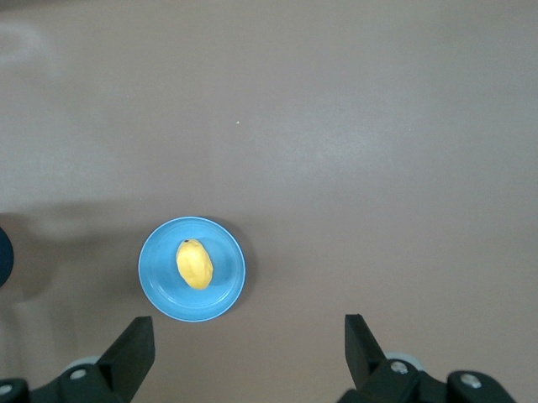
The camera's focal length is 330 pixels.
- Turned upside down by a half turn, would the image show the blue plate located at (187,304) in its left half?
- No
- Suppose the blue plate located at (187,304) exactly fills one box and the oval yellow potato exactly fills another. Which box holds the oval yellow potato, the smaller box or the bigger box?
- The smaller box
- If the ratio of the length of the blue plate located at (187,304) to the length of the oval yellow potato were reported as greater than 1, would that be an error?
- No
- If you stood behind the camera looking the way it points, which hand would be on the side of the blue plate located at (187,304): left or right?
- Left
